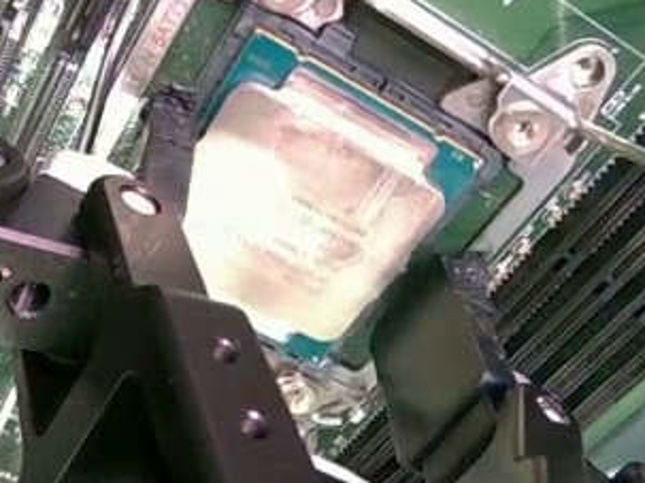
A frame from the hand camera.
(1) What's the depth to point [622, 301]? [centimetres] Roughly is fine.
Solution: 17 cm
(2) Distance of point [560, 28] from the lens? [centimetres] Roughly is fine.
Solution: 14 cm
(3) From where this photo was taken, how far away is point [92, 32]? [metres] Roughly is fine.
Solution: 0.13 m
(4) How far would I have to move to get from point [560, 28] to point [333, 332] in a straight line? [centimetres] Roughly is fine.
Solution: 7 cm
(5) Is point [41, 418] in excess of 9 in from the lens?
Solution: no
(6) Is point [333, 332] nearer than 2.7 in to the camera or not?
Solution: no
